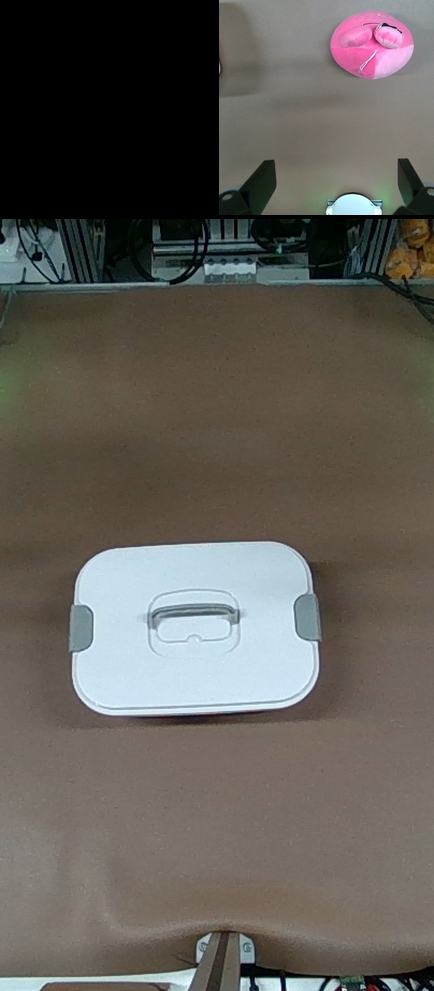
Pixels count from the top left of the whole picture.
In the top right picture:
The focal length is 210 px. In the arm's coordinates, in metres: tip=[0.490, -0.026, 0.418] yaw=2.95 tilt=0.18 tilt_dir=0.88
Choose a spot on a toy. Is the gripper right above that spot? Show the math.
Toy: pixel (372, 44)
Where the gripper would land: (356, 76)
Error right in the image: about 0.034 m
Error up in the image: about 0.073 m
Image right, in the arm's axes = (cos(yaw), sin(yaw)) = (cos(2.95), sin(2.95)) = (-0.982, 0.190)
Image up, in the arm's axes = (-sin(yaw), cos(yaw)) = (-0.190, -0.982)
Move = error right * image right + error up * image up = 0.034 * (-0.982, 0.190) + 0.073 * (-0.190, -0.982) = (-0.047, -0.065) m
New position = tip + move = (0.490, -0.026) + (-0.047, -0.065) = (0.443, -0.091) m
Length of the move = sqrt((-0.047)^2 + (-0.065)^2) = 0.080 m
Lined up (within 0.02 m)? 0.080 >= 0.02, so no
